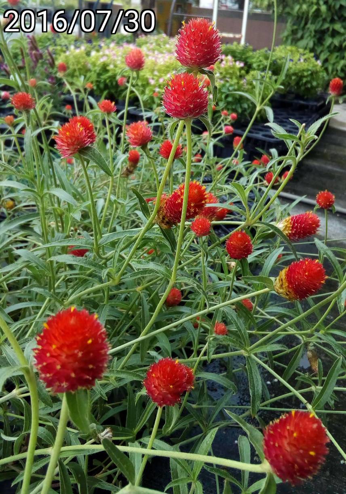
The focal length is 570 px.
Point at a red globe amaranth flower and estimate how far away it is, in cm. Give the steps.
Location: (71, 351)
Endpoints: (60, 391), (83, 309)
Size in pixels = √((83 − 60)² + (391 − 309)²) = 85 px
True size ≈ 3.5 cm
Depth = focal length × true size / size in pixels = 570 × 3.5 / 85 = 23.5 cm
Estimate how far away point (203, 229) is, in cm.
36.4
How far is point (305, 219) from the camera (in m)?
0.384
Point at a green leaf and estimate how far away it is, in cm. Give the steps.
Location: (254, 385)
Endpoints: (250, 357), (255, 415)
Size in pixels = √((255 − 250)² + (415 − 357)²) = 58 px
True size ≈ 3.6 cm
Depth = focal length × true size / size in pixels = 570 × 3.6 / 58 = 35.4 cm
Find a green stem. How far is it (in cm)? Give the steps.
Location: (92, 207)
Endpoints: (79, 155), (98, 254)
Size in pixels = √((98 − 79)² + (254 − 155)²) = 101 px
True size ≈ 6.4 cm
Depth = focal length × true size / size in pixels = 570 × 6.4 / 101 = 36.1 cm
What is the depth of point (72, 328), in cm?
23.2
